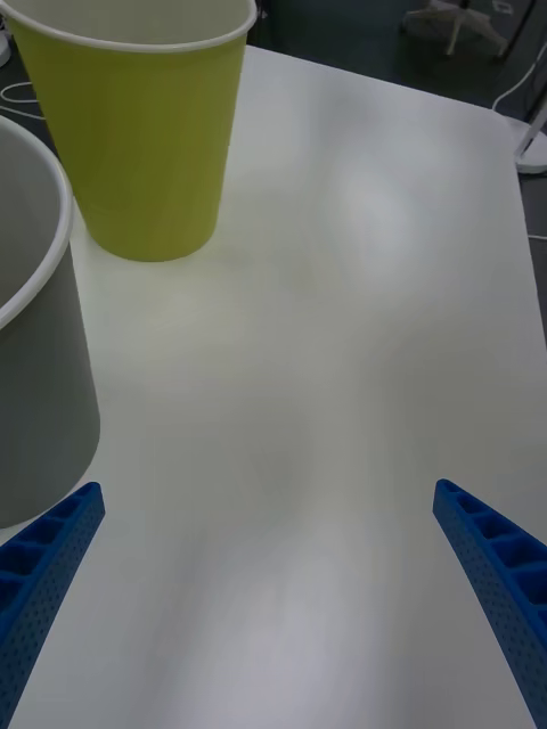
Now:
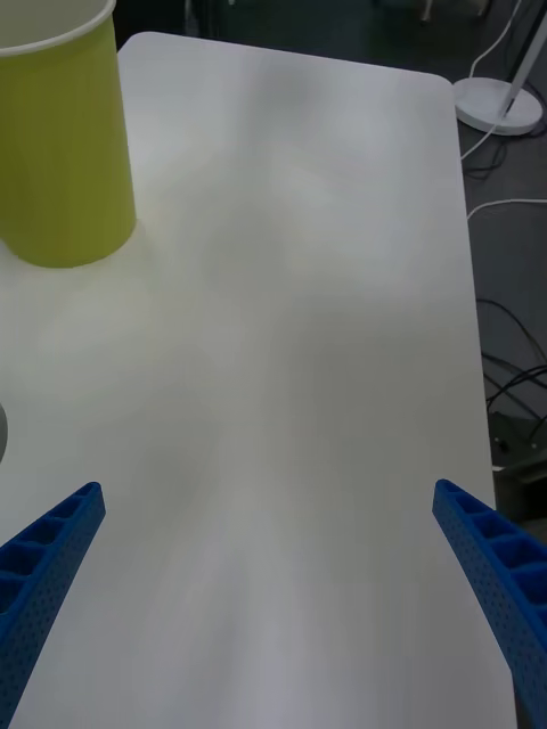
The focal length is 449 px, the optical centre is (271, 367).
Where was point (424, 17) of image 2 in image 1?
[448, 52]
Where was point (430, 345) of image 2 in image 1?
[504, 372]
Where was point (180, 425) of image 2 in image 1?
[270, 430]
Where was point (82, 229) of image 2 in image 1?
[174, 226]
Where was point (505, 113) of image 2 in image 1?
[523, 151]
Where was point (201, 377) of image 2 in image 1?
[287, 384]
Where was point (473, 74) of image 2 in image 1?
[493, 111]
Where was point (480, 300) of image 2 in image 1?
hidden
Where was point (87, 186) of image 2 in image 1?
[191, 184]
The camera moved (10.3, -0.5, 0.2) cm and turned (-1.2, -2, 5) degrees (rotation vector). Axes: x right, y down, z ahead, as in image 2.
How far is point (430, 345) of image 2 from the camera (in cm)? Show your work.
Match in image 1: (504, 372)
Lens distortion: small
Corrected for the turn = (504, 372) rotated by (1.2, 2, -5) degrees = (523, 341)
Parallax in x = 523 - 430 = 93 px
Pixels from centre = 523 - 271 = 252 px
Depth = (focal length * move right - pixels from centre * move ahead) / parallax = (449 * 10.3 - 252 * 0.2) / 93 = (4624.7 - 50.4) / 93 = 4574.3 / 93 = 49.2 cm
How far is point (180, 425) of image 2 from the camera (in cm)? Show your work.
Match in image 1: (270, 430)
Lens distortion: small
Corrected for the turn = (270, 430) rotated by (1.2, 2, -5) degrees = (291, 420)
Parallax in x = 291 - 180 = 111 px
Pixels from centre = 291 - 271 = 20 px
Depth = (focal length * move right - pixels from centre * move ahead) / parallax = (449 * 10.3 - 20 * 0.2) / 111 = (4624.7 - 4) / 111 = 4620.7 / 111 = 41.6 cm
